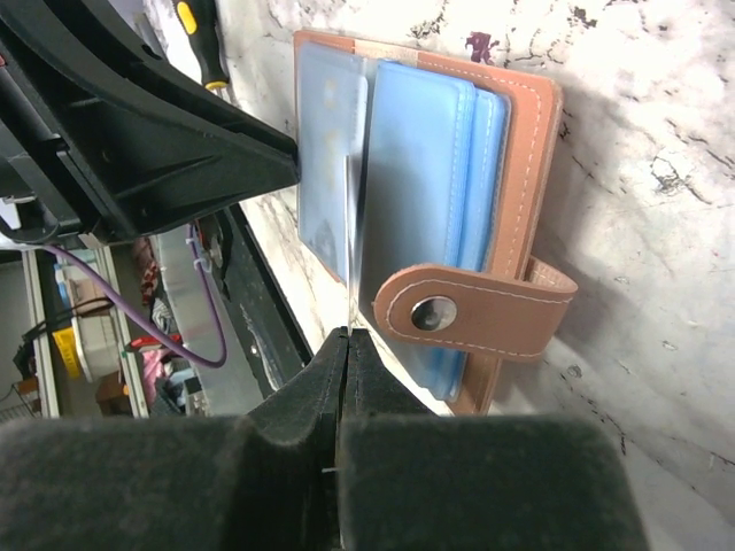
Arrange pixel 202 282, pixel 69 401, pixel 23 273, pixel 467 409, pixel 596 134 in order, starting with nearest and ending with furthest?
pixel 596 134 < pixel 467 409 < pixel 202 282 < pixel 69 401 < pixel 23 273

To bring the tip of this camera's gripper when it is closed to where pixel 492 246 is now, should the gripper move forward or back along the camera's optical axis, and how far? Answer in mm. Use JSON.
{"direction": "back", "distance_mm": 31}

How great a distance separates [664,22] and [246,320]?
0.380 metres

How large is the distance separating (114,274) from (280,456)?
2.762m

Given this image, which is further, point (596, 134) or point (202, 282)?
point (202, 282)

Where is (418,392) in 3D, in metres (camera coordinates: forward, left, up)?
(0.188, -0.020, -0.047)

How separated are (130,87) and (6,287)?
8.800ft

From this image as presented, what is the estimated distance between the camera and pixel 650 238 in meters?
0.096

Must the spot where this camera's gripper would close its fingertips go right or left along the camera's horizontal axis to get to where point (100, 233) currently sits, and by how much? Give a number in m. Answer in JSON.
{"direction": "left", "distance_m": 0.116}

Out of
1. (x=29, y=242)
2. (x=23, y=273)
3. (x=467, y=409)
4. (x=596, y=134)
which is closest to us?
(x=596, y=134)

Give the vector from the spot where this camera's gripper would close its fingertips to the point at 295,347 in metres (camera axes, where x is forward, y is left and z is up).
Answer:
(0.174, 0.048, -0.030)

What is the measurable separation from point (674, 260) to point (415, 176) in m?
0.072

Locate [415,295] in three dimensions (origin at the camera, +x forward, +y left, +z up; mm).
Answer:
(97, -9, -4)

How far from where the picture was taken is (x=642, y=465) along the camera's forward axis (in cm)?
10.9

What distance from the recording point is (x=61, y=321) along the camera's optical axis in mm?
2145

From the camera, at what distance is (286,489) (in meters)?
0.050

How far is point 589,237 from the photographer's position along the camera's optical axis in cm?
10.8

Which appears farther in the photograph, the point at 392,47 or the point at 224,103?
the point at 224,103

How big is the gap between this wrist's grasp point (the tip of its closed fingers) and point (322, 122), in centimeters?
9.3

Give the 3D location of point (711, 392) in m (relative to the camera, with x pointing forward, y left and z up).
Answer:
(0.092, -0.071, -0.023)

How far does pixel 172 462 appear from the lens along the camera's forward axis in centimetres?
3.1

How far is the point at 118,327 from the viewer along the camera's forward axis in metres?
2.202

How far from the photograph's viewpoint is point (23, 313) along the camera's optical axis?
2.182 m

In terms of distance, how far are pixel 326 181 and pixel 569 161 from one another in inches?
4.27

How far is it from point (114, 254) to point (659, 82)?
9.741ft

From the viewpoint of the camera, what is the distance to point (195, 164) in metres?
0.202

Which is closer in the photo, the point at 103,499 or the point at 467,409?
the point at 103,499
